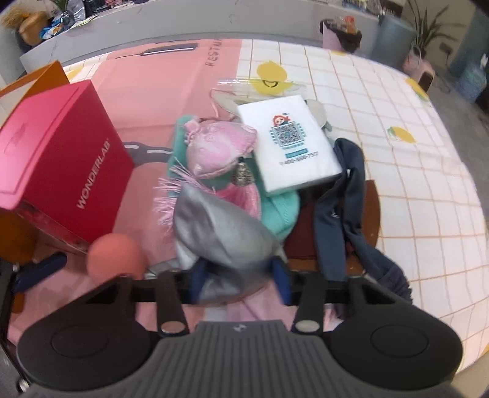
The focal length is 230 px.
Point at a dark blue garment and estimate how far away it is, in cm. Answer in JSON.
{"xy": [335, 227], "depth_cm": 17.8}
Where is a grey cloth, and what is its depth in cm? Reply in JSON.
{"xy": [211, 228], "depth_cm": 13.1}
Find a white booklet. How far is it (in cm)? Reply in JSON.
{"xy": [294, 155], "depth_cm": 18.2}
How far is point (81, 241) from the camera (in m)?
0.155
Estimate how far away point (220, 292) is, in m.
0.137
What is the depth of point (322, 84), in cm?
29.5
